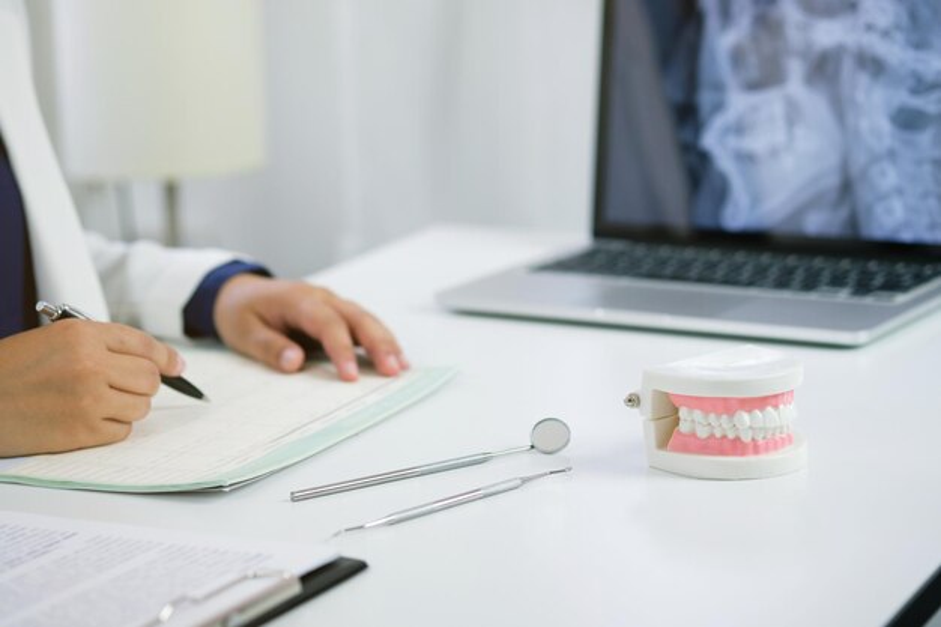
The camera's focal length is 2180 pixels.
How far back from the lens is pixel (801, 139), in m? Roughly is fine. 1.6 metres.
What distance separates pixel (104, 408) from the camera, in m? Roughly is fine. 1.2 metres.
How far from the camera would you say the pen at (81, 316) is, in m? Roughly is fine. 1.2 metres.
